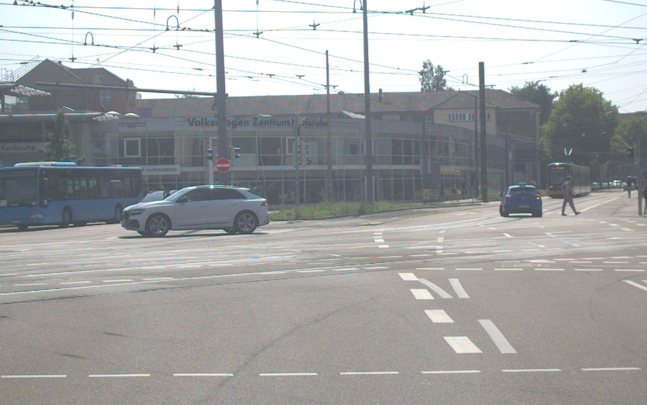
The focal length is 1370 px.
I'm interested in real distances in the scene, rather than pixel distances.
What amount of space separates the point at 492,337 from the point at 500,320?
181 centimetres

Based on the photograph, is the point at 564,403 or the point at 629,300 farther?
the point at 629,300

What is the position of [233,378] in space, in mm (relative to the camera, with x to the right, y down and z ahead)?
(-750, 1454, 11403)

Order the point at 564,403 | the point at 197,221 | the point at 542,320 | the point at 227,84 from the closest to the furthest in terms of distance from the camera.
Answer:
1. the point at 564,403
2. the point at 542,320
3. the point at 197,221
4. the point at 227,84

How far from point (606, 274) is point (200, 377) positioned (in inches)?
507

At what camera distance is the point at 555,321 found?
53.0 feet

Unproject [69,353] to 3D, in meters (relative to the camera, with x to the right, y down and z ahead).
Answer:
(-2.43, 1.43, 13.02)

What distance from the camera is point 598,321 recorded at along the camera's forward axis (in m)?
16.0

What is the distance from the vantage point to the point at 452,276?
22.3 meters

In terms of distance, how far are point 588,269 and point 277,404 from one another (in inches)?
578

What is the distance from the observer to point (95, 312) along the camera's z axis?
1699cm

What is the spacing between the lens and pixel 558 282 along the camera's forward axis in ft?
70.0

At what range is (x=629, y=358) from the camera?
41.5ft

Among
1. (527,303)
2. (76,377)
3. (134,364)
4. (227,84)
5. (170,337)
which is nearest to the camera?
(76,377)

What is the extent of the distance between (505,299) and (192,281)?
539cm

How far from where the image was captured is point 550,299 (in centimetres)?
1886

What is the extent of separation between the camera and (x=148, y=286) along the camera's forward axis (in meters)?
20.8

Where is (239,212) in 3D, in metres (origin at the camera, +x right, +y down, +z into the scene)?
(-2.79, 0.33, 45.68)

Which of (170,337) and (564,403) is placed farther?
(170,337)

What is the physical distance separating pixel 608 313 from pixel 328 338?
14.5 ft

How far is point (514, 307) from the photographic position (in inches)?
703

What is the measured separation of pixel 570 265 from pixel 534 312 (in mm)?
7860

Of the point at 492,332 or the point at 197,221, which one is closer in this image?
the point at 492,332
